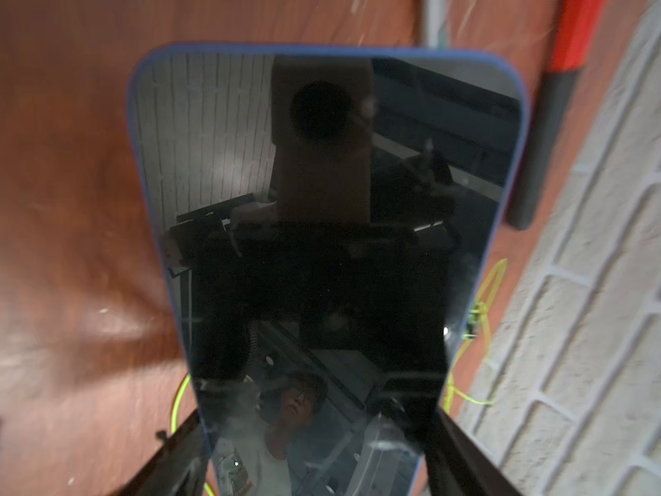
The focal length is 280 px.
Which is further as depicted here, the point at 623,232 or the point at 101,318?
the point at 623,232

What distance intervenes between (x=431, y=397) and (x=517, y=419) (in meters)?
0.411

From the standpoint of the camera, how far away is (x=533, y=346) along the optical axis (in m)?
0.370

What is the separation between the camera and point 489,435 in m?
0.401

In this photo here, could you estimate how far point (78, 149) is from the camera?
0.067 metres

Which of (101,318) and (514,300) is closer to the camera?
(101,318)

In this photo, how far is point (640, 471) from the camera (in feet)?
0.988

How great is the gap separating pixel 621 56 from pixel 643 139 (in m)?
0.091

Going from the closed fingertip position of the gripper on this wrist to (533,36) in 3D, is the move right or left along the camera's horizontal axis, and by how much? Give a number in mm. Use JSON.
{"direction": "right", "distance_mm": 125}

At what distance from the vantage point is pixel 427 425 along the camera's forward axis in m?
0.083

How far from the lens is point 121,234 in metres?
0.078

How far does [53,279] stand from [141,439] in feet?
0.224

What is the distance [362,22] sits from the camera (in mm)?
103

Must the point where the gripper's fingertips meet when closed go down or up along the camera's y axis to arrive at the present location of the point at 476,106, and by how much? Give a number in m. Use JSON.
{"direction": "up", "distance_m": 0.081}

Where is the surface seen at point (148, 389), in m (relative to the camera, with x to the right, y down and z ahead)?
(-0.067, 0.048, 0.097)

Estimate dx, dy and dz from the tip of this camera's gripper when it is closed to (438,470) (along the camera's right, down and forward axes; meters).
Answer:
(0.035, 0.006, -0.015)

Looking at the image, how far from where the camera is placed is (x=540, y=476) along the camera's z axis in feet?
1.182

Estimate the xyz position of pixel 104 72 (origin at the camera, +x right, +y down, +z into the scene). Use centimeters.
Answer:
(-5.5, -4.0, 6.6)

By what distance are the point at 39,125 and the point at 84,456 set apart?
0.101 metres

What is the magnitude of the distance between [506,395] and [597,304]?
15.6cm

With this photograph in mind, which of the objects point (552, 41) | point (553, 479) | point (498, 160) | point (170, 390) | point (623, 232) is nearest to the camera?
point (498, 160)

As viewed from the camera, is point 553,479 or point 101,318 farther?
point 553,479

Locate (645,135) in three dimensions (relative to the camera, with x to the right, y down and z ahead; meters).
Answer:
(0.335, -0.112, 0.314)

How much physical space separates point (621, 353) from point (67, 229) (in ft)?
1.548

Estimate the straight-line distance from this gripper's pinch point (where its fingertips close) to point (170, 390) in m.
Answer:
0.059

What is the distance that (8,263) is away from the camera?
65 mm

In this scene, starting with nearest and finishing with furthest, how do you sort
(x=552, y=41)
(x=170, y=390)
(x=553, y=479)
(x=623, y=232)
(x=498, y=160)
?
(x=498, y=160), (x=170, y=390), (x=552, y=41), (x=623, y=232), (x=553, y=479)
